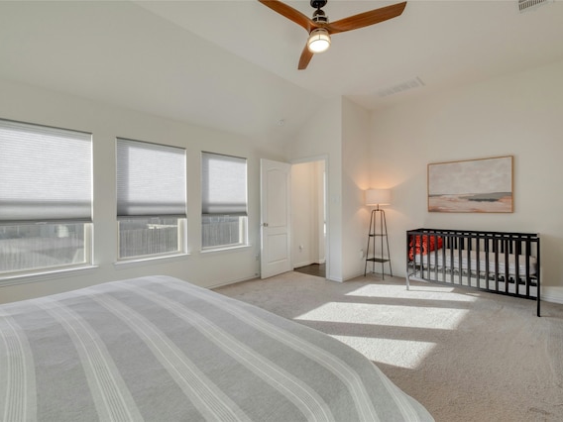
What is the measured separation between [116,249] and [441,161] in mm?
4700

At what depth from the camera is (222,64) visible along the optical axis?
3.28 meters

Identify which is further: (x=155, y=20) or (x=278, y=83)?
(x=278, y=83)

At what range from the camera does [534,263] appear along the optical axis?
327cm

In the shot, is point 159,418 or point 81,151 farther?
point 81,151

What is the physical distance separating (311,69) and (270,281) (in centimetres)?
309

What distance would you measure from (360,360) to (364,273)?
4.13 metres

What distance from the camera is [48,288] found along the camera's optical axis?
105 inches

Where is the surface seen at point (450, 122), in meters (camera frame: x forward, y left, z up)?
(4.35, -2.53, 1.34)

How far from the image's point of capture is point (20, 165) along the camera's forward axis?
2.53 metres

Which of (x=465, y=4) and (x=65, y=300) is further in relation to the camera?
(x=465, y=4)

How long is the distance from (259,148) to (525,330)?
3.95m

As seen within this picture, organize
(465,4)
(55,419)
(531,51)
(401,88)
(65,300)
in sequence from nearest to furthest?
(55,419) < (65,300) < (465,4) < (531,51) < (401,88)

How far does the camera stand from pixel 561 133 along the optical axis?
3595 millimetres

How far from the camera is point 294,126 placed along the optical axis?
4.88 metres

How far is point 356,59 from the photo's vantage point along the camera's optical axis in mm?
3359

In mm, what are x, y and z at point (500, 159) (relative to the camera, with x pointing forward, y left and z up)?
(3957, -2955, 695)

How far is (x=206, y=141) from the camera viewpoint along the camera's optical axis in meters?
4.00

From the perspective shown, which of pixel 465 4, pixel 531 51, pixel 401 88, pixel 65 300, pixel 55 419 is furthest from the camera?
pixel 401 88

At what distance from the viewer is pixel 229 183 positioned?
170 inches

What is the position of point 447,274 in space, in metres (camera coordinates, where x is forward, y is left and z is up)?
(3.74, -2.14, -0.83)

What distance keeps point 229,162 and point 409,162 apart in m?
2.95

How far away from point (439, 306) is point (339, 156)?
8.05ft
